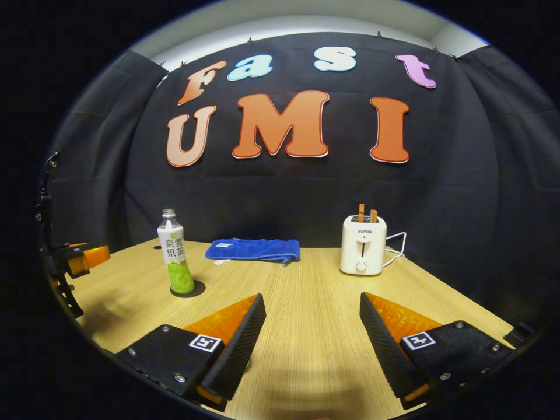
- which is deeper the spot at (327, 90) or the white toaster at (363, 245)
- The spot at (327, 90).
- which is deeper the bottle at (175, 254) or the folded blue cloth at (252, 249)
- The folded blue cloth.
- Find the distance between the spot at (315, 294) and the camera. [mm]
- ~377 mm.
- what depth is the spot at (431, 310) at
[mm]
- ~220 mm.
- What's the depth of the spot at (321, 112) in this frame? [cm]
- ~59.9 cm.
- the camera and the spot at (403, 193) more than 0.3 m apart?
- Yes.
